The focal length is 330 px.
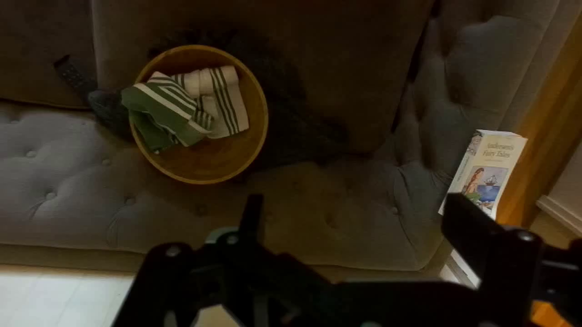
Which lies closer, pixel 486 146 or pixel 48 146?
pixel 486 146

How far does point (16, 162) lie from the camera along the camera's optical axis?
0.789 meters

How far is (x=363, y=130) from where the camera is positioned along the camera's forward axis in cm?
93.7

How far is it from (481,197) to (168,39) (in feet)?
2.581

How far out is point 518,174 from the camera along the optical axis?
5.779 ft

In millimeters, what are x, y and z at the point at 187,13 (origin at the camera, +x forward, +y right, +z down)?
(761, -242, -349)

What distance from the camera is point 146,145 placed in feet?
2.330

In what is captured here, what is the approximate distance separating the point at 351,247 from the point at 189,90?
536 mm

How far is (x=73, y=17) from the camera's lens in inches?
30.63

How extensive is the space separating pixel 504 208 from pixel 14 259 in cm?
213.6

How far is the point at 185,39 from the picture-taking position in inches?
29.07

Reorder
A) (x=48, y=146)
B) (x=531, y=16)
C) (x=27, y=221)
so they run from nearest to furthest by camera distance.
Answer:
1. (x=531, y=16)
2. (x=27, y=221)
3. (x=48, y=146)

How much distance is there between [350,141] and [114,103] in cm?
62.5

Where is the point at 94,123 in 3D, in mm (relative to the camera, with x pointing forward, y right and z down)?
(920, -548, -116)

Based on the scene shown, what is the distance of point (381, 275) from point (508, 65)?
57.9 cm

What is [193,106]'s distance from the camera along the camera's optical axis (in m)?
0.687

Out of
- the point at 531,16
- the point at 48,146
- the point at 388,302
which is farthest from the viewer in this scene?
the point at 48,146

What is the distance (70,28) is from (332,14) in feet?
2.034

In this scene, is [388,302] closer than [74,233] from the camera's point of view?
Yes

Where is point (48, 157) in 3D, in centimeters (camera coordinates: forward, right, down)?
(81.7, -59.8, -2.1)

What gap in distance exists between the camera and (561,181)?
5.709 feet

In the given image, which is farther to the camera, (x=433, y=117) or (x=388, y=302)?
(x=433, y=117)

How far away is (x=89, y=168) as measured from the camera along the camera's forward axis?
82.1 cm
